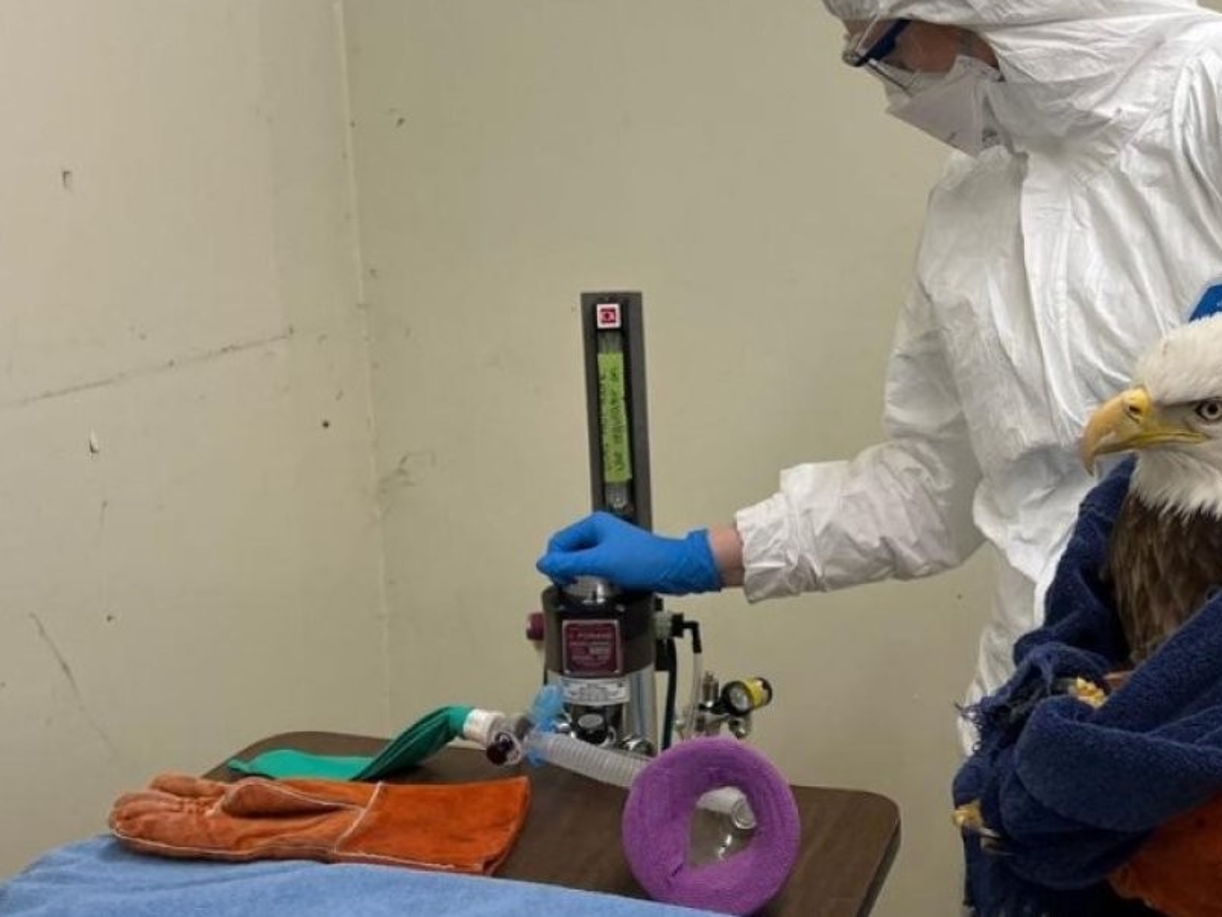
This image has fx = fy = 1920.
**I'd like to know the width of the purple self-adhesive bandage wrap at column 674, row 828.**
0.4 feet.

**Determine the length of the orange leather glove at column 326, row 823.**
1.0 feet.

